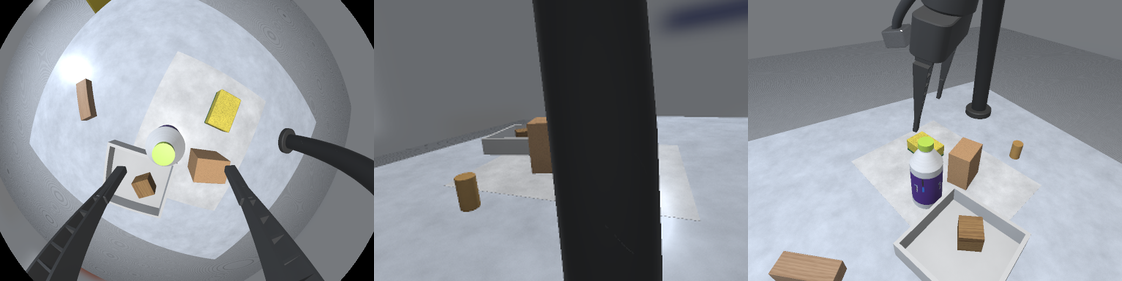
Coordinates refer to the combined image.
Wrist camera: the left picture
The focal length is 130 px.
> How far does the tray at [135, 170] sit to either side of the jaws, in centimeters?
left: 12.5 centimeters
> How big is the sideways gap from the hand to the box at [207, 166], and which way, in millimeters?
right: 54 millimeters
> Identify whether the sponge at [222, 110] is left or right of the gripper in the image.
right
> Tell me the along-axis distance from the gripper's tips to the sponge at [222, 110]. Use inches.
roughly 7.9 inches
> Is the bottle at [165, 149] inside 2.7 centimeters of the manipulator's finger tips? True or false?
false
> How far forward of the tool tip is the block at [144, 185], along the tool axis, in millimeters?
roughly 135 millimeters
